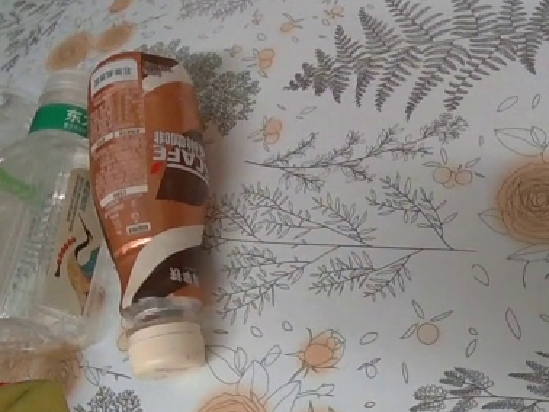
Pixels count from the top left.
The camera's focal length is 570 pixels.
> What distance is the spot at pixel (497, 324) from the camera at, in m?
The depth is 0.223 m.
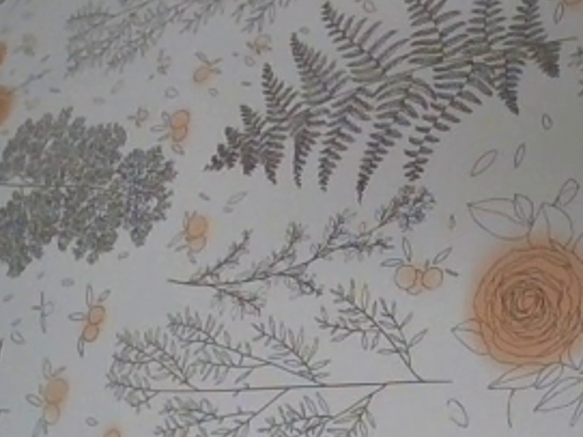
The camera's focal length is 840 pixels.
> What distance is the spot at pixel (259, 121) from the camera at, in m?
The depth is 0.371 m.
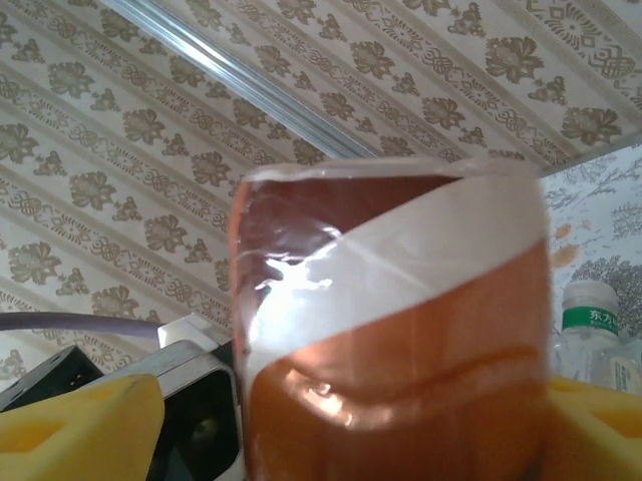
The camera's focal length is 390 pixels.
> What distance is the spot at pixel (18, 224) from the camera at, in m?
The depth is 0.600 m.
